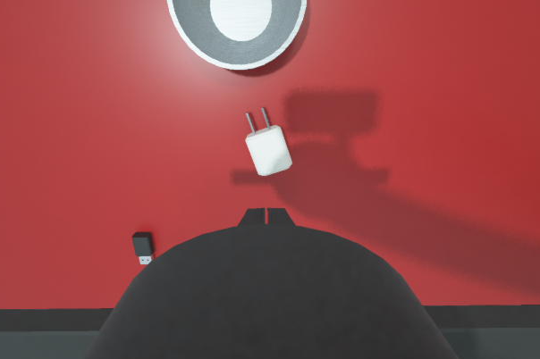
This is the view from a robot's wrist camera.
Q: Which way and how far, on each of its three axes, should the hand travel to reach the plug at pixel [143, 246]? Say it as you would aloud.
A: twelve centimetres left; ten centimetres down; ten centimetres forward
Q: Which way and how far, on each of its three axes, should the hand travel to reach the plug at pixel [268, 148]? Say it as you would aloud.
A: zero centimetres right; zero centimetres up; nine centimetres forward
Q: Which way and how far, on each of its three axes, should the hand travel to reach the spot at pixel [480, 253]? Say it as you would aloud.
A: twenty-two centimetres right; twelve centimetres down; eleven centimetres forward
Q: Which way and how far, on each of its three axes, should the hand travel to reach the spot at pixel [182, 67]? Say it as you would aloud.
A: seven centimetres left; seven centimetres up; eleven centimetres forward
